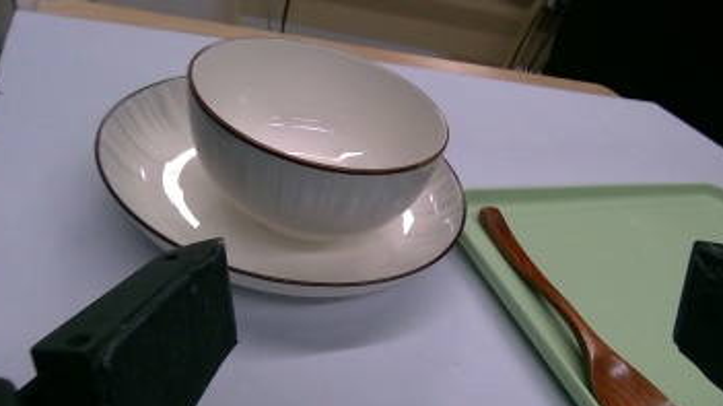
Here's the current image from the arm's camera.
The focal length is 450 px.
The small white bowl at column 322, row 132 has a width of 10.4 centimetres.
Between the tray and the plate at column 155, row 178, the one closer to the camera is the plate.
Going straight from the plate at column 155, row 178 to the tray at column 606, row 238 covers 29.6 centimetres.
